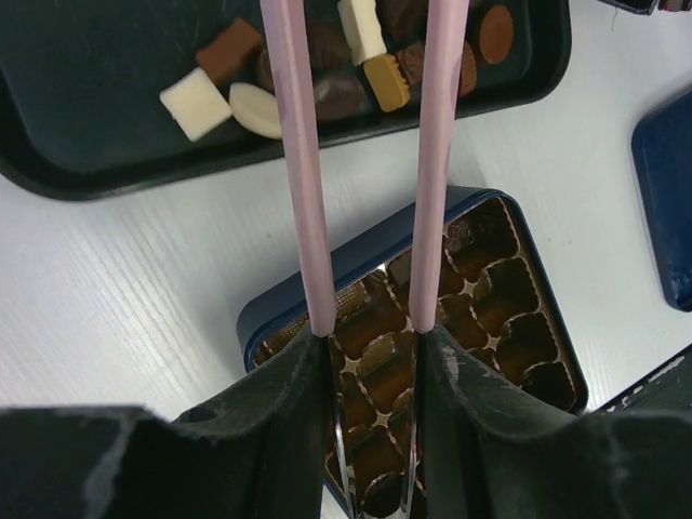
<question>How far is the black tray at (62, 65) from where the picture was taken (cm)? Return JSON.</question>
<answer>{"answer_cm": 23.6}</answer>
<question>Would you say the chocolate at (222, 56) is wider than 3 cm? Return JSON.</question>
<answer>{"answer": false}</answer>
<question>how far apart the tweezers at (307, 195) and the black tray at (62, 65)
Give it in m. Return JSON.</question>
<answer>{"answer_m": 0.221}</answer>
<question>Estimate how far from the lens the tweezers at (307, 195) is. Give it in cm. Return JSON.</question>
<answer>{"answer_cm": 9.5}</answer>
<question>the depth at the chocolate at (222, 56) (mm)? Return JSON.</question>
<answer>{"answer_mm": 244}</answer>
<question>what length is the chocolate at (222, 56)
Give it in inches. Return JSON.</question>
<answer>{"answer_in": 1.4}</answer>
